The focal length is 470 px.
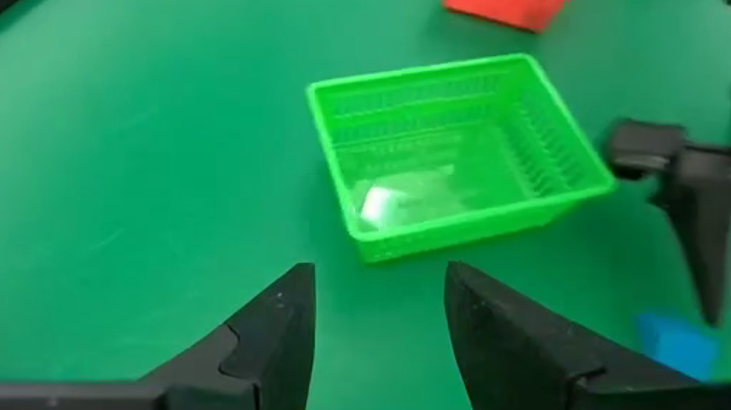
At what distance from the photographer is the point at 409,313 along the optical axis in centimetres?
26.9

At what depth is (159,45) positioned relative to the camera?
36.9cm

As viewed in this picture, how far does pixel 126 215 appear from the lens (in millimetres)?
285

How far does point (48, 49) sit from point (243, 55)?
15.5 cm

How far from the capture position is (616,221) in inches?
12.49

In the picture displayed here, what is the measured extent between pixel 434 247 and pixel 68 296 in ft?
0.701

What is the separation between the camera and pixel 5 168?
0.959 feet

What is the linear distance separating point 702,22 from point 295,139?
0.397 meters

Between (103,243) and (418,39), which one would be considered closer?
(103,243)

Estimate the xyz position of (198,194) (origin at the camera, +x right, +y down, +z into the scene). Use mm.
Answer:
(-109, -7, 299)

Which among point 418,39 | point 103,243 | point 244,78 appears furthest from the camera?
point 418,39

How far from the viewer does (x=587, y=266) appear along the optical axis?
29.7cm

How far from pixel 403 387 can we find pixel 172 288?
141 millimetres

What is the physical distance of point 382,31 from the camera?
0.401 metres

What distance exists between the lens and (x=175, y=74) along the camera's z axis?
0.355 meters

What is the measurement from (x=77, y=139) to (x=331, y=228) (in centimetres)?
19.0

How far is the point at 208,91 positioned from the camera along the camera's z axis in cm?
34.8

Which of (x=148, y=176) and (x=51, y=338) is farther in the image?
(x=148, y=176)

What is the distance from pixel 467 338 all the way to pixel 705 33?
48.3 centimetres

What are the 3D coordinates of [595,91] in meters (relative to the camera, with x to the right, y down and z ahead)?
(0.183, -0.091, 0.385)

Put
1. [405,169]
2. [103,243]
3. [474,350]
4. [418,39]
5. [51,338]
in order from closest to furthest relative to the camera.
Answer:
1. [474,350]
2. [51,338]
3. [103,243]
4. [405,169]
5. [418,39]

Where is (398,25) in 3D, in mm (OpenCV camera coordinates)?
(27, -155, 407)

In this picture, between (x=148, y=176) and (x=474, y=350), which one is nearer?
(x=474, y=350)
